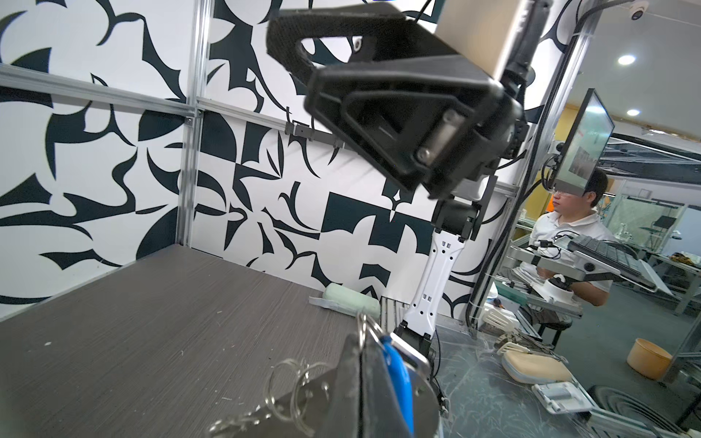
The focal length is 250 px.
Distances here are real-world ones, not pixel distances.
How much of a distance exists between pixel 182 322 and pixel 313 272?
15.46 inches

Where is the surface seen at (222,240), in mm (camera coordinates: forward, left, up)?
(870, 488, -102)

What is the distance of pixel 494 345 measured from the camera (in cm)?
74.4

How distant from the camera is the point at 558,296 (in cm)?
111.7

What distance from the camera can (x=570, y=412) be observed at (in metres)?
0.57

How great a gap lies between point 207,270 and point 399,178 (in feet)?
2.61

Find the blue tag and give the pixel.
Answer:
(398, 373)

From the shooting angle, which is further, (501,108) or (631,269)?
(631,269)

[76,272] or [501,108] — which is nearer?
[501,108]

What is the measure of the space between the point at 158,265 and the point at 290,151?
0.49m

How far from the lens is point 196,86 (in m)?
0.76

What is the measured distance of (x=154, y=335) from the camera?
0.50 m

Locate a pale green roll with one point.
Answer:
(349, 299)

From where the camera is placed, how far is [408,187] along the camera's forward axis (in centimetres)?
14.0

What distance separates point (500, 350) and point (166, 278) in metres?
0.94

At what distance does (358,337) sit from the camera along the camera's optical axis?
8.9 centimetres

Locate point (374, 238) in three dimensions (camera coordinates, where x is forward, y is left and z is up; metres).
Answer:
(0.807, -0.048, -0.090)

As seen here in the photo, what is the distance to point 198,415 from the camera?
0.39m
